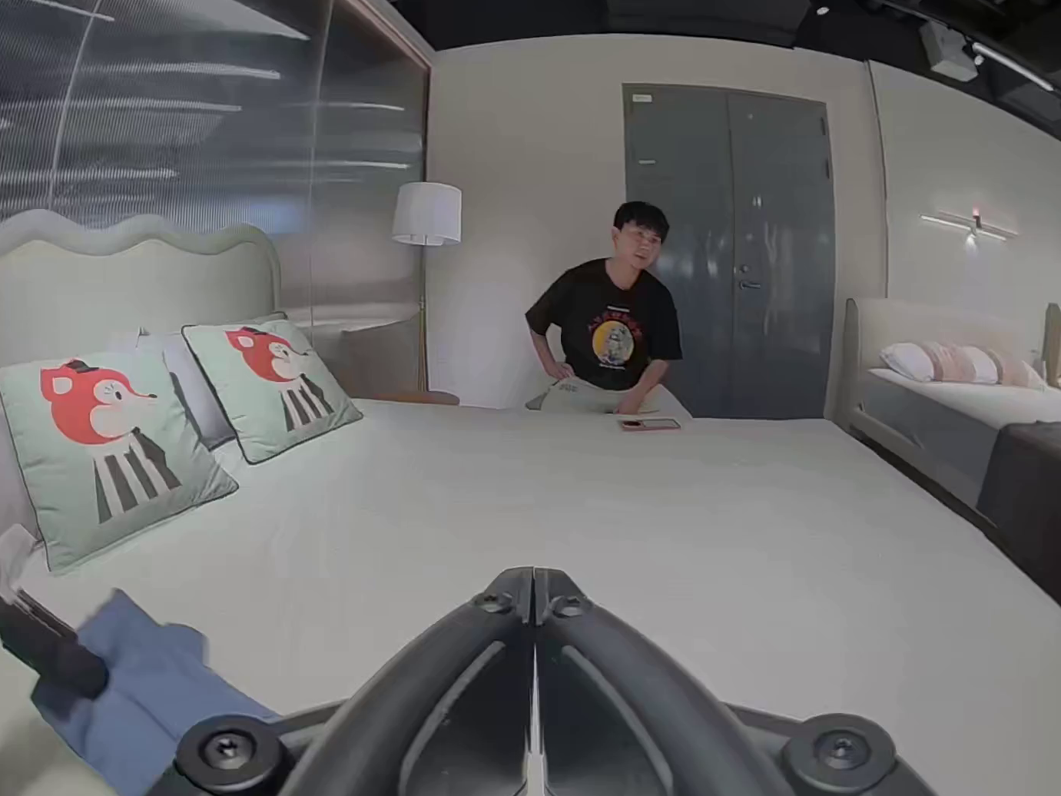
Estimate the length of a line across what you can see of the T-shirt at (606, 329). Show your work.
Physical span ~ 46.7 cm
Edge pixels: (571, 365), (658, 279)
Span in pixels = sqrt((658 - 571)**2 + (365 - 279)**2) = 122 px
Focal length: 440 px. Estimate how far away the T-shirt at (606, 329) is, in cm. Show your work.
Distance from the camera = focal length * physical span / span in pixels = 440 * 46.7 / 122 = 168.4 cm
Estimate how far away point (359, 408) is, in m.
1.321
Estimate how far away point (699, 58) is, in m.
2.319
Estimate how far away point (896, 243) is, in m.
2.311
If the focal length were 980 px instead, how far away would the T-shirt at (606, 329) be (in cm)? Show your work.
Distance from the camera = focal length * physical span / span in pixels = 980 * 46.7 / 122 = 375.1 cm
